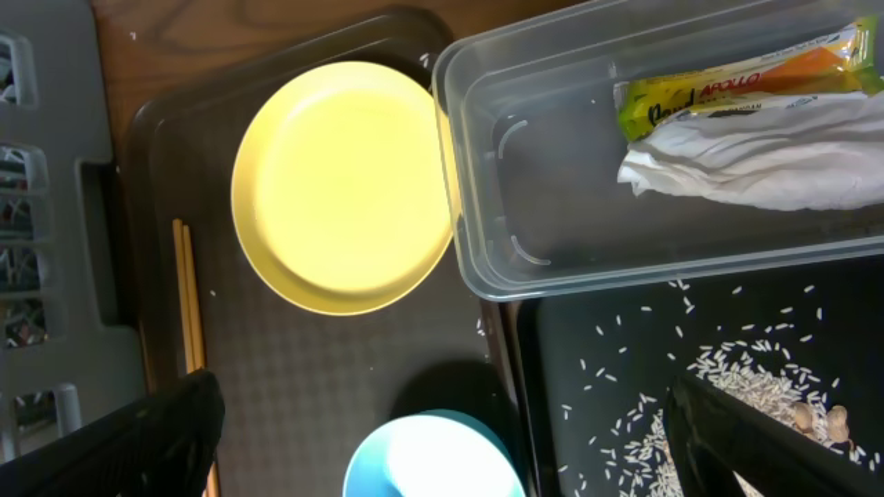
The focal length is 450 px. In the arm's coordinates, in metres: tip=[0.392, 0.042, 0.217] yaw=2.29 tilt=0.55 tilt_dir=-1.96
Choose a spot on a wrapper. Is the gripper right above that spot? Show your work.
Wrapper: pixel (747, 76)
Spot straight below the gripper: (523, 315)
Gap right in the picture ≈ 0.131 m
Gap up in the picture ≈ 0.144 m
Picture right, in the arm's axes = (cos(yaw), sin(yaw)) = (cos(2.29), sin(2.29)) = (-0.659, 0.752)
Picture up, in the arm's axes = (-sin(yaw), cos(yaw)) = (-0.752, -0.659)
Move = gap right · picture right + gap up · picture up = 0.131 · (-0.659, 0.752) + 0.144 · (-0.752, -0.659) = (-0.195, 0.004) m
New position = tip + move = (0.392, 0.042) + (-0.195, 0.004) = (0.197, 0.046) m
Length of the move = √((-0.195)² + 0.004²) = 0.195 m
Lined up (within 0.02 m)? 0.195 ≥ 0.02, so no
